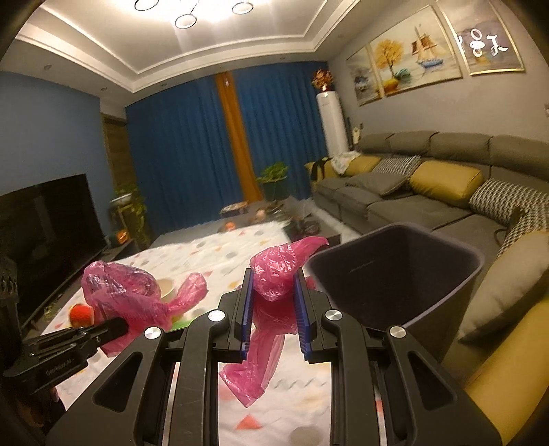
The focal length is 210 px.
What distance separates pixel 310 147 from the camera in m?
3.392

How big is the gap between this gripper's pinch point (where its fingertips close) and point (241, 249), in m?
0.476

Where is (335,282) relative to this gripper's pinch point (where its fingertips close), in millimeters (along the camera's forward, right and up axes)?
(263, 119, -76)

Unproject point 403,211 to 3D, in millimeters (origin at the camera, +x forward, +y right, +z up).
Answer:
(1236, 878, 91)

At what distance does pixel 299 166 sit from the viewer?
345.1 centimetres

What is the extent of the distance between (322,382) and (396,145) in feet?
7.979

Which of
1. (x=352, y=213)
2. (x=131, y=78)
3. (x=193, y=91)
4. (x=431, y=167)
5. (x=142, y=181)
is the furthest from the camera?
(x=142, y=181)

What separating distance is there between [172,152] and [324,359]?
12.021 feet

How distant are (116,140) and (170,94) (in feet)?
3.913

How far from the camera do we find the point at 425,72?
1255mm

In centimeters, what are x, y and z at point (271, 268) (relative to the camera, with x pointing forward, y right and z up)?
(11.7, -0.1, -2.5)

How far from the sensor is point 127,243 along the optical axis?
6.313ft

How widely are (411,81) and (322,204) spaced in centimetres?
194.2

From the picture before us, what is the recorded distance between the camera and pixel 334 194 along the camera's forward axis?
2175 millimetres

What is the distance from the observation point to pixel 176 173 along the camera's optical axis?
3.180 metres

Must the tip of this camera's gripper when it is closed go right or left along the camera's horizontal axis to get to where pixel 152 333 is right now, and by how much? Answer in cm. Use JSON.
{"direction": "left", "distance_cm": 4.8}

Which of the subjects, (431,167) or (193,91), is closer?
(431,167)

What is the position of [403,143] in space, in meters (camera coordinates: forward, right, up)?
(1.811, 1.373, 0.858)

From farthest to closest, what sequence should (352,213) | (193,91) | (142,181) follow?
(142,181), (193,91), (352,213)

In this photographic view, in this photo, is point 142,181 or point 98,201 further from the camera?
point 142,181

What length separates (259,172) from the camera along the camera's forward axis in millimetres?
3387

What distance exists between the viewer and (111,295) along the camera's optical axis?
0.465 ft

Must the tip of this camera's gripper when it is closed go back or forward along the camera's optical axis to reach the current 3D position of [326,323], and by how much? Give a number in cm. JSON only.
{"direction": "back", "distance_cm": 5.3}

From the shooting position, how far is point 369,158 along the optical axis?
232.6 cm

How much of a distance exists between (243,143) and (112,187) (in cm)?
212.0

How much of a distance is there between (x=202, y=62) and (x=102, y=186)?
227.2cm
